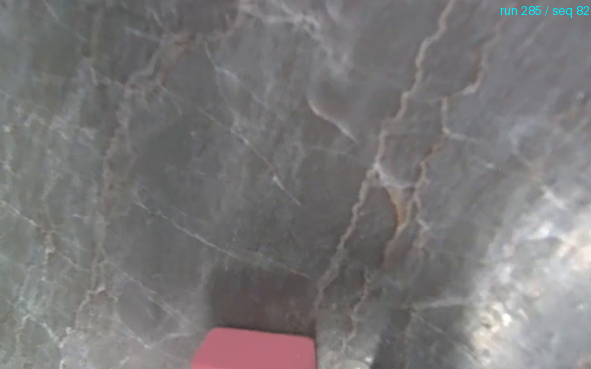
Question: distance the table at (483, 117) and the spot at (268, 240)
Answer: That's roughly 5.2 centimetres.

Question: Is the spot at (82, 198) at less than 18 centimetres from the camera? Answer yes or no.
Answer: yes

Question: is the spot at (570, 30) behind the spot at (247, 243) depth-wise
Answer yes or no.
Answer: no

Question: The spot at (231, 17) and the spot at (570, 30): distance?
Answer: Straight line: 6.3 centimetres.

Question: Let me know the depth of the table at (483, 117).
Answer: Approximately 7.8 centimetres.

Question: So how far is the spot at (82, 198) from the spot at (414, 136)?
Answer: Straight line: 8.8 centimetres.

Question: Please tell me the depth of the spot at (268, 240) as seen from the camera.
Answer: I'd say 9.3 centimetres.

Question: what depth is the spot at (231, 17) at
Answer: I'd say 8.3 centimetres.

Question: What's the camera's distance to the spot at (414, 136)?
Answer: Roughly 8.1 centimetres from the viewpoint.

